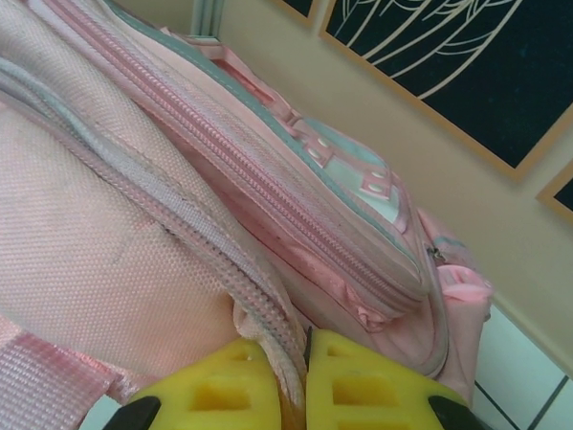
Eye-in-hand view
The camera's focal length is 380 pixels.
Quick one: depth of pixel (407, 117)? 45.1 cm
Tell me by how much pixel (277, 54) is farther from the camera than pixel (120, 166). 52.5 cm
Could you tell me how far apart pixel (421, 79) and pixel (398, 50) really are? 4.7 cm
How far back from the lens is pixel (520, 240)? 38.3 cm
